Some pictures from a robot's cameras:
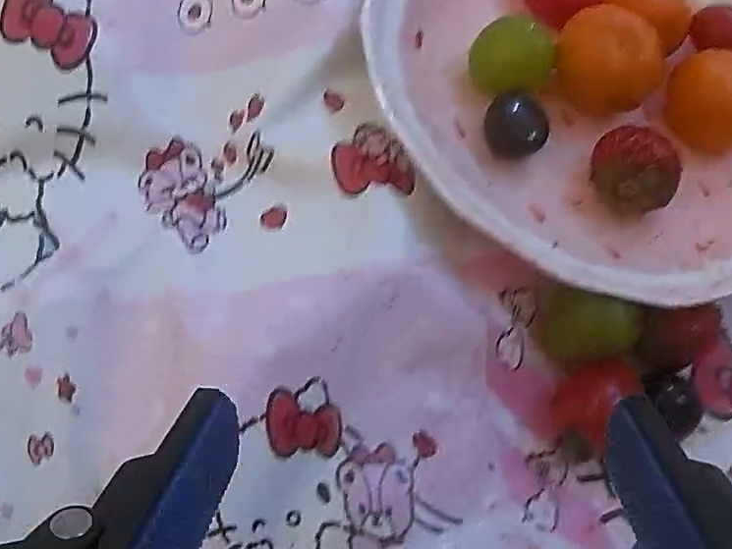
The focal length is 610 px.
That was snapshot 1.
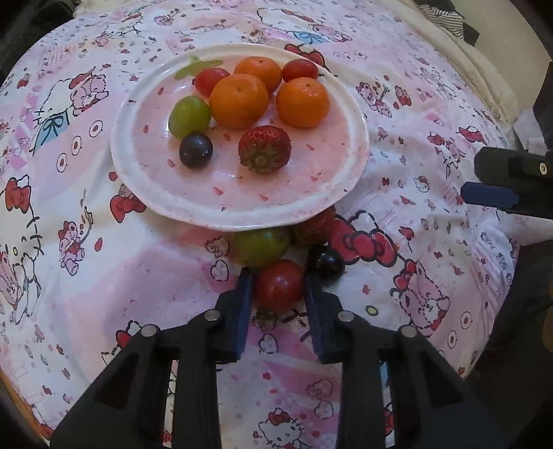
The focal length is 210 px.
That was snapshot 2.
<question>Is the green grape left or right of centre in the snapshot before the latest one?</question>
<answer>right</answer>
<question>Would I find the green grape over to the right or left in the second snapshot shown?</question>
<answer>left</answer>
